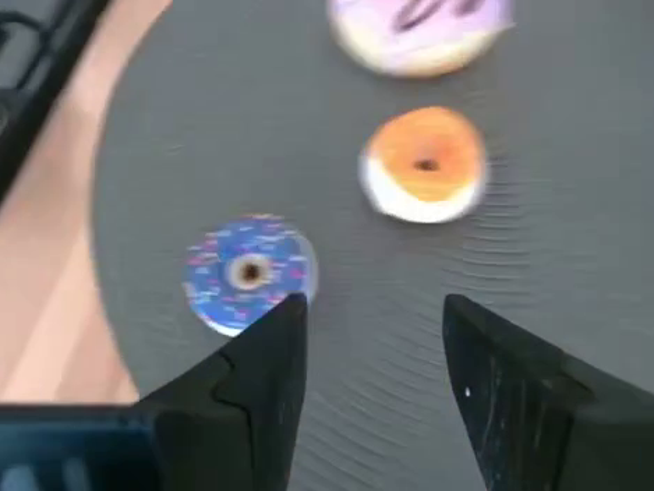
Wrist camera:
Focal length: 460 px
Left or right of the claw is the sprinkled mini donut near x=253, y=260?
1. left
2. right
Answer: 1
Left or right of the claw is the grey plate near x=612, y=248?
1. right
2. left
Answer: 1
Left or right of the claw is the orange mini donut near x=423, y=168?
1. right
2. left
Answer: 1
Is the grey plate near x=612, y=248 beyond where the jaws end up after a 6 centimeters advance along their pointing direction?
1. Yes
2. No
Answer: 1
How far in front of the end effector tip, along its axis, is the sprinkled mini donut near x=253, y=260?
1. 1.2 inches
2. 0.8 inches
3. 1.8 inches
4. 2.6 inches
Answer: 4
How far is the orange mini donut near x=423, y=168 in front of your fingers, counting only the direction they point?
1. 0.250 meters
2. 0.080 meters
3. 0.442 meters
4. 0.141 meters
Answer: 2
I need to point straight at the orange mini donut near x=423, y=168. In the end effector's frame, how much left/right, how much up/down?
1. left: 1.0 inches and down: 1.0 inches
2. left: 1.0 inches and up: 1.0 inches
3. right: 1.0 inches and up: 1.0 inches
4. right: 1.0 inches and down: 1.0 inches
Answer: 3
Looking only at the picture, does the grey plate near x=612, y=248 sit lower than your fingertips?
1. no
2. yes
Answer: 1
